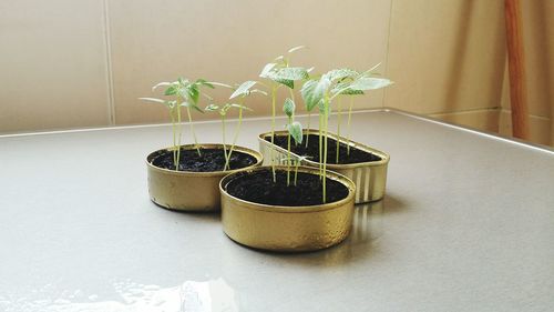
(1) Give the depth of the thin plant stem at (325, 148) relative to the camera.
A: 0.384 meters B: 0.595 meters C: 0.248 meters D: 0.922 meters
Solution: B
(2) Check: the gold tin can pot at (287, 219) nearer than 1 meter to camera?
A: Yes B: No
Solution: A
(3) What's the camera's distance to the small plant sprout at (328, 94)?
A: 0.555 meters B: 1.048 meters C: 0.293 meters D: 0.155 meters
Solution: A
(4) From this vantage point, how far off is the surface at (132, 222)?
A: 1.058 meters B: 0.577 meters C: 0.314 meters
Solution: B
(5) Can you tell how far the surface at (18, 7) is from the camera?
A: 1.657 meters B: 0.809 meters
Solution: B
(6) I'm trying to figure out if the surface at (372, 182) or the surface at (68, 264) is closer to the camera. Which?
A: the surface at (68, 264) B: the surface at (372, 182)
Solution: A
